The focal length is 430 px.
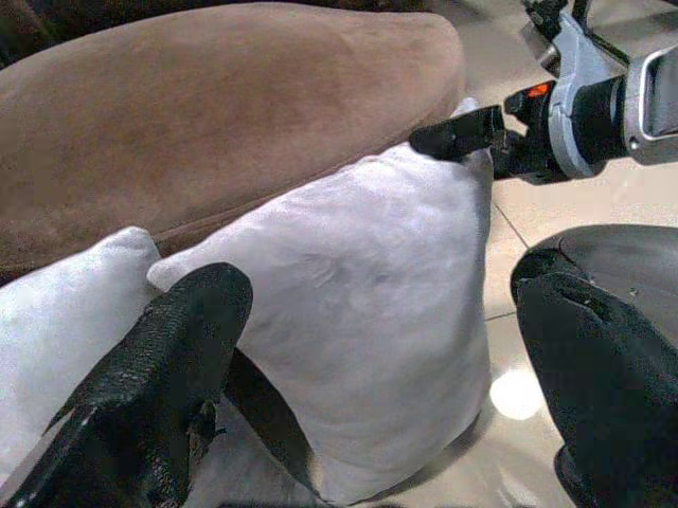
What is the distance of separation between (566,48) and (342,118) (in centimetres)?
19.1

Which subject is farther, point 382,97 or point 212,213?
point 382,97

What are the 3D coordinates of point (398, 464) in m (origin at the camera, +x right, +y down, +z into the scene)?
(0.064, 0.238, 0.486)

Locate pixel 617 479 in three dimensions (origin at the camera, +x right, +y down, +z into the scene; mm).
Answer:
(44, 36, 69)

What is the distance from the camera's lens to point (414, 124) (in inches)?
17.02

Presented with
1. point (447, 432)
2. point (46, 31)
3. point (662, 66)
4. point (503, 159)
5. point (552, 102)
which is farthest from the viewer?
point (46, 31)

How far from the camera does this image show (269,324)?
12.44 inches

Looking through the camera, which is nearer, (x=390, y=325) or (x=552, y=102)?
(x=552, y=102)

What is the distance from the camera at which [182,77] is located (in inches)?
16.90

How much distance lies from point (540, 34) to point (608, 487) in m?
0.30

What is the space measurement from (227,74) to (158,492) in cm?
43.1

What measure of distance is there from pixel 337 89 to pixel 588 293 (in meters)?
0.38

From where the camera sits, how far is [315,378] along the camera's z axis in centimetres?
36.3

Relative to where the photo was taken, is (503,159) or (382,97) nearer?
(503,159)

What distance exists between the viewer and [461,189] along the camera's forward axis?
0.34 meters

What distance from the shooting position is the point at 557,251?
396 mm

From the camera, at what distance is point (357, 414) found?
404 mm

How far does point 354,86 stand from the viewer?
424 millimetres

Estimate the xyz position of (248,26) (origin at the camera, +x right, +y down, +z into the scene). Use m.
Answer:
(-0.114, -0.276, 0.522)

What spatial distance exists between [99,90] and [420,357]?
404mm

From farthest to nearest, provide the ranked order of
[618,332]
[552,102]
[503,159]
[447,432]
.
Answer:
[447,432] → [503,159] → [552,102] → [618,332]

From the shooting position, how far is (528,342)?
99mm

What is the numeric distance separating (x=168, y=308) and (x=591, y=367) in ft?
0.24
